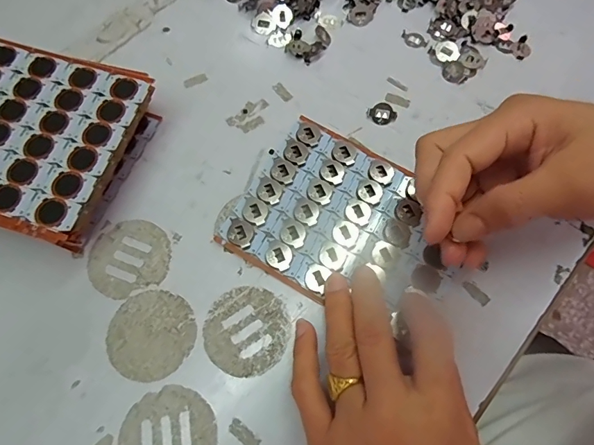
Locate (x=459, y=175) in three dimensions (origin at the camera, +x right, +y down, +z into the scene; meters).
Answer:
(0.083, -0.024, 0.207)

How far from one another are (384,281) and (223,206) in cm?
12.1

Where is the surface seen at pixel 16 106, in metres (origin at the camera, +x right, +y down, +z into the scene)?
(-0.180, -0.074, 0.258)

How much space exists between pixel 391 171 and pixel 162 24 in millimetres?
234

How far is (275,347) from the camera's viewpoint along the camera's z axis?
0.821ft

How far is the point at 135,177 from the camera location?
29.2cm

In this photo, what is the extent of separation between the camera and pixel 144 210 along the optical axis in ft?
0.928

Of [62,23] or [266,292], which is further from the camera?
[62,23]

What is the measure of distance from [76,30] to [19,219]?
20.1 centimetres

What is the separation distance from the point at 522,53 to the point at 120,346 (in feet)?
1.245

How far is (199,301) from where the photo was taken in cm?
26.1

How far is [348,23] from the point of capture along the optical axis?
34.6 centimetres

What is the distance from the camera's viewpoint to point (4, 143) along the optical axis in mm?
248

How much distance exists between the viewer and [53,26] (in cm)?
34.3

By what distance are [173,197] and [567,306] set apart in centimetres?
112.4

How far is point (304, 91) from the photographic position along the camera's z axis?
32.1 cm

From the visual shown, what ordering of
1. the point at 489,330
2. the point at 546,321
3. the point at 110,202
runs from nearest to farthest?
the point at 489,330
the point at 110,202
the point at 546,321

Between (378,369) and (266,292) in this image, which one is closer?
(378,369)

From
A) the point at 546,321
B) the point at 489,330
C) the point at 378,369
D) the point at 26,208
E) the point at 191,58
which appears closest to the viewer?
the point at 378,369

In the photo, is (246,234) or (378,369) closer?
(378,369)

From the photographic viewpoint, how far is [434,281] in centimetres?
26.5

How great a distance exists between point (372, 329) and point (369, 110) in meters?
0.174

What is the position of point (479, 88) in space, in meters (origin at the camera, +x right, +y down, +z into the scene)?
(0.146, -0.108, 0.323)
